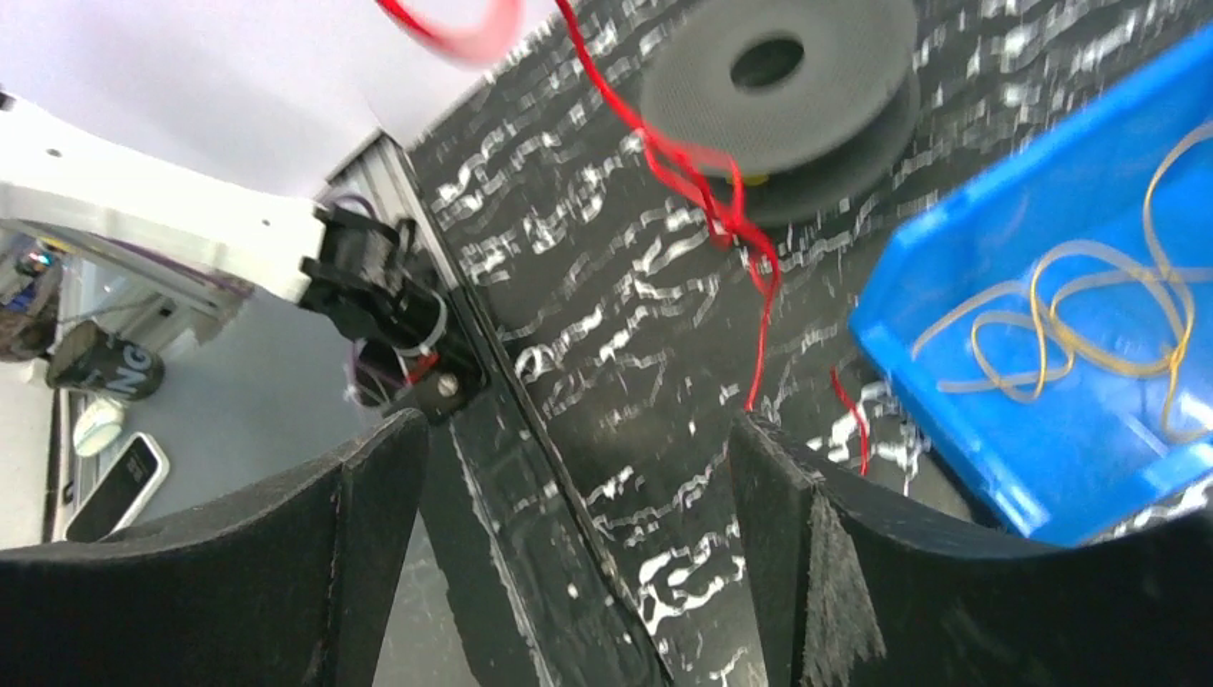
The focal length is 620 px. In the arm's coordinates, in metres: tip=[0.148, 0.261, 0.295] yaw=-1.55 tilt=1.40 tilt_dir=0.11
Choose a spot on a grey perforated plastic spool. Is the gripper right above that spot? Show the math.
Grey perforated plastic spool: pixel (806, 189)
Where the gripper would land: (800, 578)
Gap right in the picture ≈ 0.051 m
Gap up in the picture ≈ 0.273 m
Picture right, in the arm's axes = (cos(yaw), sin(yaw)) = (cos(-1.55), sin(-1.55)) = (0.021, -1.000)
Picture up, in the arm's axes = (-sin(yaw), cos(yaw)) = (1.000, 0.021)
Move = gap right × picture right + gap up × picture up = 0.051 × (0.021, -1.000) + 0.273 × (1.000, 0.021) = (0.274, -0.045) m
Target = tip + move = (0.148, 0.261) + (0.274, -0.045) = (0.422, 0.216) m
Distance to move = √(0.274² + (-0.045)²) = 0.278 m
Lined up (within 0.02 m)? 0.278 ≥ 0.02, so no
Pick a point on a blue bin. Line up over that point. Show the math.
Blue bin: pixel (1067, 458)
Where the gripper would land: (800, 578)
Gap right in the picture ≈ 0.150 m
Gap up in the picture ≈ 0.047 m
Picture right, in the arm's axes = (cos(yaw), sin(yaw)) = (cos(-1.55), sin(-1.55)) = (0.021, -1.000)
Picture up, in the arm's axes = (-sin(yaw), cos(yaw)) = (1.000, 0.021)
Move = gap right × picture right + gap up × picture up = 0.150 × (0.021, -1.000) + 0.047 × (1.000, 0.021) = (0.050, -0.149) m
Target = tip + move = (0.148, 0.261) + (0.050, -0.149) = (0.198, 0.112) m
Distance to move = √(0.050² + (-0.149)²) = 0.157 m
Already lined up (within 0.02 m)? 0.157 ≥ 0.02, so no
